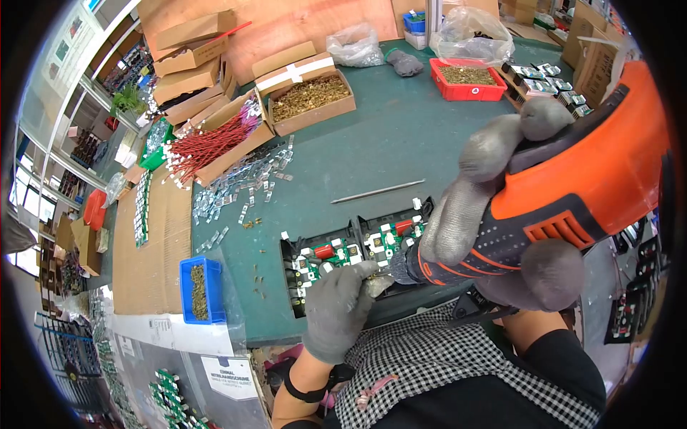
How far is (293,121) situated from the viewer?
1.618 feet

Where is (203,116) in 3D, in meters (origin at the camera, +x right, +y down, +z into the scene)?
(-0.451, -0.298, 0.586)

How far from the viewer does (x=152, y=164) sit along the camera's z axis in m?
0.598

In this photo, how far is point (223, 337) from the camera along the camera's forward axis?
369 millimetres

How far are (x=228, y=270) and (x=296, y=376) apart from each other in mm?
281

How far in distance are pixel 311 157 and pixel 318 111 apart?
4.56 inches

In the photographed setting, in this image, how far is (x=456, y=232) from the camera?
90 millimetres

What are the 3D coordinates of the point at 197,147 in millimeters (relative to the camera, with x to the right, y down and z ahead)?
(-340, -139, 434)

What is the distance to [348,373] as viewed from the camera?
0.272 metres

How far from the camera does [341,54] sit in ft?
1.673

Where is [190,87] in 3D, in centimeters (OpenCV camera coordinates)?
(-44.0, -34.9, 46.9)

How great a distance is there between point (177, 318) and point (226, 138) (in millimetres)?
484

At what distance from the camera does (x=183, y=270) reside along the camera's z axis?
1.301 ft

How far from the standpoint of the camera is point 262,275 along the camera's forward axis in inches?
16.03

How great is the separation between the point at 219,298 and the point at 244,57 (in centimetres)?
79.2

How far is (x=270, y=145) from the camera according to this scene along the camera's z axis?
0.522m
